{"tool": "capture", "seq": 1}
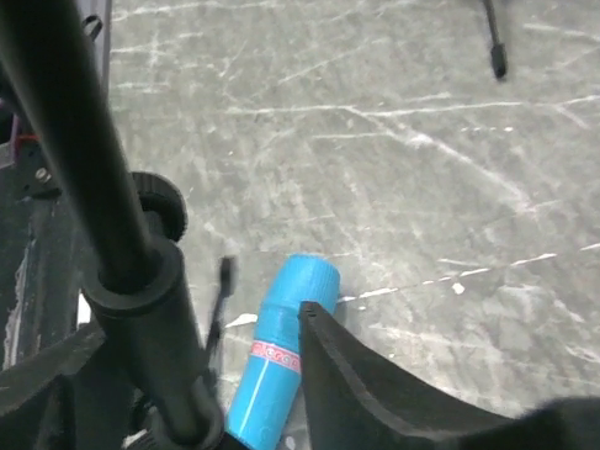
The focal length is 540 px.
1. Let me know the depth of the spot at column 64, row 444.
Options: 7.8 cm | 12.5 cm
7.8 cm
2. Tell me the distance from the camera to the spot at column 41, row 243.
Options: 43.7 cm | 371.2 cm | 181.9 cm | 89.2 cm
43.7 cm
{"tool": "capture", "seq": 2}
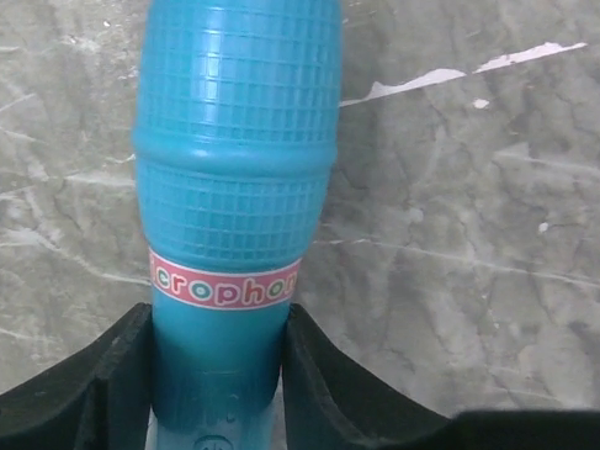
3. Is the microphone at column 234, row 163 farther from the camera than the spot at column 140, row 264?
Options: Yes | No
No
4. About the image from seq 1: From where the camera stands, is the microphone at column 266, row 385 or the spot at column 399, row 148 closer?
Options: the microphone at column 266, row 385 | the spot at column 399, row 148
the microphone at column 266, row 385
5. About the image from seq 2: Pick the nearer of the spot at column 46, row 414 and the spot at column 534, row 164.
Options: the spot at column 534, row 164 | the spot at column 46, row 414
the spot at column 46, row 414
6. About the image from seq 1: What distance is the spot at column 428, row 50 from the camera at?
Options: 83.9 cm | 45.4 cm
45.4 cm
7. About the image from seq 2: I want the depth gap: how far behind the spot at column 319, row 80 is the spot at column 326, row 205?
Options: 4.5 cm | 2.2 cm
4.5 cm
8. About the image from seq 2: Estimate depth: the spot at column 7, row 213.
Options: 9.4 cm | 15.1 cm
15.1 cm
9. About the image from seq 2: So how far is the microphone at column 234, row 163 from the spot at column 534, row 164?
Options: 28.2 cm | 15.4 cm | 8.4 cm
8.4 cm
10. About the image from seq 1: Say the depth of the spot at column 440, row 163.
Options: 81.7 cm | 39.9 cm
39.9 cm
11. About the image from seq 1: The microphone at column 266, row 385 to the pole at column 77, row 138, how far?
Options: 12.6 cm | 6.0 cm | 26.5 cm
26.5 cm
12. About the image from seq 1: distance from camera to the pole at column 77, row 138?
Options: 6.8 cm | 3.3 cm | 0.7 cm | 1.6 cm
6.8 cm
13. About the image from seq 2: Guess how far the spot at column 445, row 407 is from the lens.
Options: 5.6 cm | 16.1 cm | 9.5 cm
16.1 cm
